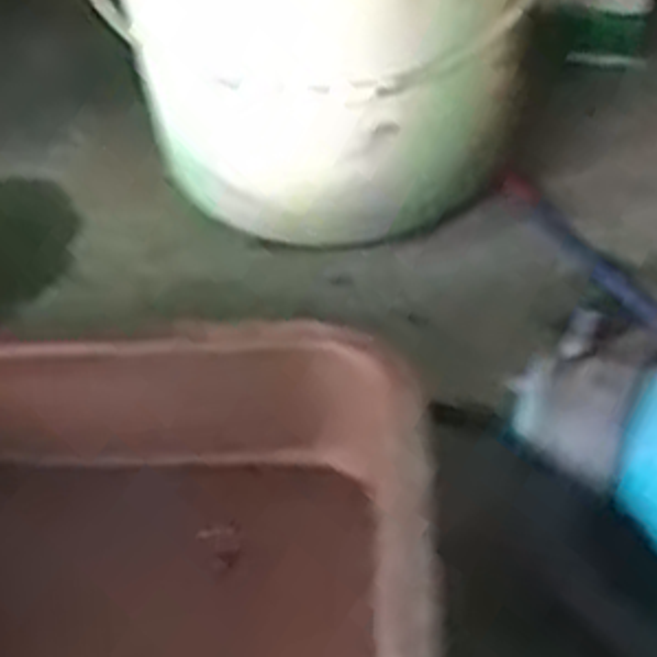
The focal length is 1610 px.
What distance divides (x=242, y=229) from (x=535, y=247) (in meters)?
0.20

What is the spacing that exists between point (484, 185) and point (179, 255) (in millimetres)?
215

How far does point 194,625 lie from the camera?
0.87 m

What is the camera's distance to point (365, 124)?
98.2cm

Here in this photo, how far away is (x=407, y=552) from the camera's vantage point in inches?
31.41

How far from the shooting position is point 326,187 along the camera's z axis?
1048 mm

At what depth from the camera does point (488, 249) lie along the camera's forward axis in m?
1.07

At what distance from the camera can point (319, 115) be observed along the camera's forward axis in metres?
0.99

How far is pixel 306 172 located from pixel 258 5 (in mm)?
120

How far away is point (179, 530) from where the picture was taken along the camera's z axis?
0.92 meters

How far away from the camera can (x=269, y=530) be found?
0.91 meters

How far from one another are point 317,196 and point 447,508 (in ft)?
0.97

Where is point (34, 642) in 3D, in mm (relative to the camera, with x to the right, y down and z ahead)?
(-159, 169, 873)

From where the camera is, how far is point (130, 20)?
3.493 ft

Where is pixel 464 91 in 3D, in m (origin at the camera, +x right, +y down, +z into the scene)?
(0.085, -0.148, 1.002)

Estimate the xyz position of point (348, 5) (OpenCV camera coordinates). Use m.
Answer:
(0.011, -0.187, 0.929)
